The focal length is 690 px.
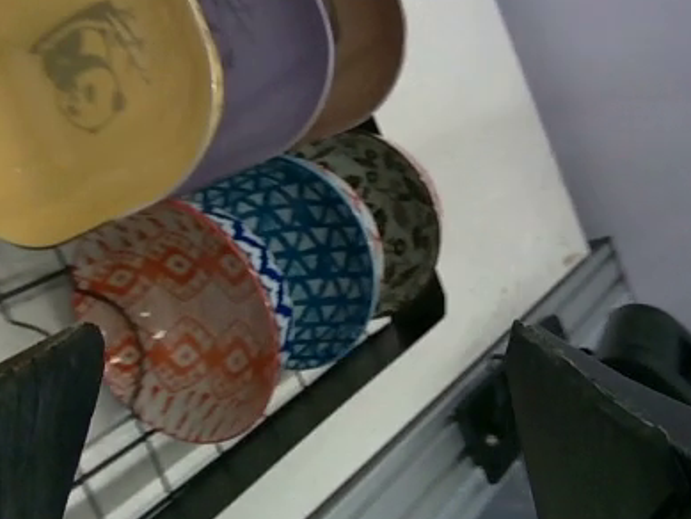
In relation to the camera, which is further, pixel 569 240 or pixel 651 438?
pixel 569 240

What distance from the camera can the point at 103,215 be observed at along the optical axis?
275 mm

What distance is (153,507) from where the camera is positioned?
353 mm

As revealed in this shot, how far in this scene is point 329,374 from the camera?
17.79 inches

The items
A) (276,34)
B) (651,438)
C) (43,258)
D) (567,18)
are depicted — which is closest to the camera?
(651,438)

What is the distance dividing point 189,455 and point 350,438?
13.0 centimetres

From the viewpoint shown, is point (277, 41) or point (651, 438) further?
point (277, 41)

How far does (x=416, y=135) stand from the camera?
23.70 inches

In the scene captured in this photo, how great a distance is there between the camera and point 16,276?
0.328 metres

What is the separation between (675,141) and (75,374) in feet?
2.497

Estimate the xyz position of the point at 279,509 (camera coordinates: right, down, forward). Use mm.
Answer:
(-39, 149, 415)

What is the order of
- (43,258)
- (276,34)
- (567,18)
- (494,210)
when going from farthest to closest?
(567,18)
(494,210)
(43,258)
(276,34)

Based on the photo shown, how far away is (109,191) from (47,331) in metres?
0.096

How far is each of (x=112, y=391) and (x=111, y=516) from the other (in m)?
0.060

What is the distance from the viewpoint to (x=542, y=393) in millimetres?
130

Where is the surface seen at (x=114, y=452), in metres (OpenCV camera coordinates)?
(-0.115, 0.096, 0.344)

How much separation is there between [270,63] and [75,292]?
5.78 inches

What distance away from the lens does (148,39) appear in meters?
0.270

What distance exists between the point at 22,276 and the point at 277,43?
165 millimetres

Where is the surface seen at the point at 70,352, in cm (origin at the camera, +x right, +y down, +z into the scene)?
(-5.4, 1.8, 13.4)

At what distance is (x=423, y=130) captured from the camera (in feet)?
2.005

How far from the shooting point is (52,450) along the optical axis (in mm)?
127

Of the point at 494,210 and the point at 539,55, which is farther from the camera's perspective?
the point at 539,55
